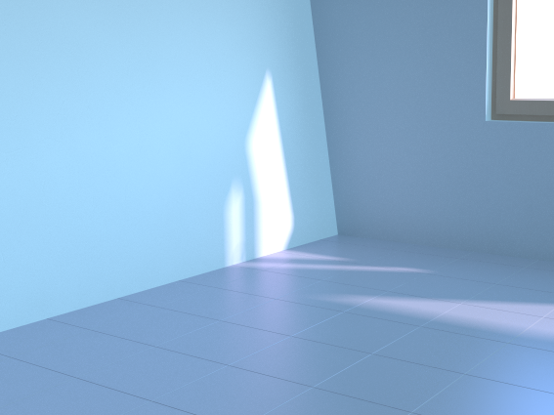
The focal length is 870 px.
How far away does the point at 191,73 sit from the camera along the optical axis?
424 cm

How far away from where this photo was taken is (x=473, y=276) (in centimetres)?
423

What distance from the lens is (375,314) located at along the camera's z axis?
3.63 m

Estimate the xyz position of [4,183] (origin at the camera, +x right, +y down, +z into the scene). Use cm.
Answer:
(-107, -10, 338)

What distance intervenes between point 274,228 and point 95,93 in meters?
1.42

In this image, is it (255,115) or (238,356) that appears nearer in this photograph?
(238,356)

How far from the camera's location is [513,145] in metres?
4.54

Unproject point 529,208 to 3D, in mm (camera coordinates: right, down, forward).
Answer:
(1303, 4, 4540)

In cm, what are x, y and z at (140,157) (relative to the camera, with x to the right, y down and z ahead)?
(-62, -23, 393)

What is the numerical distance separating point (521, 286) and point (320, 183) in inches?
57.9

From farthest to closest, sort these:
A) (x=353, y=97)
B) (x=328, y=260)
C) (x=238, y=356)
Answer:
(x=353, y=97) → (x=328, y=260) → (x=238, y=356)

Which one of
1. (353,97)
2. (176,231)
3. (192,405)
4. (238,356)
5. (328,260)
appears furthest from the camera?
(353,97)

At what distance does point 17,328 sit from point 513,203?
2.59 m

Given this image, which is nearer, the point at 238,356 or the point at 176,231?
the point at 238,356

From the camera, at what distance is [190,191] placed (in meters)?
4.21

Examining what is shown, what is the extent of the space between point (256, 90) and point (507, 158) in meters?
1.37

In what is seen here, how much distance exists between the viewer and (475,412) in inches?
104

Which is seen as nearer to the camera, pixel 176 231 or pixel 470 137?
pixel 176 231

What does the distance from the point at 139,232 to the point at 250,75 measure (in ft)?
3.79

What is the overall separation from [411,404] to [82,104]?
74.2 inches

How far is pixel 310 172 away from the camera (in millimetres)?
5035

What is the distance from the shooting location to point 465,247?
478 cm

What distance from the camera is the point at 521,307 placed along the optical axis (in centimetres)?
372
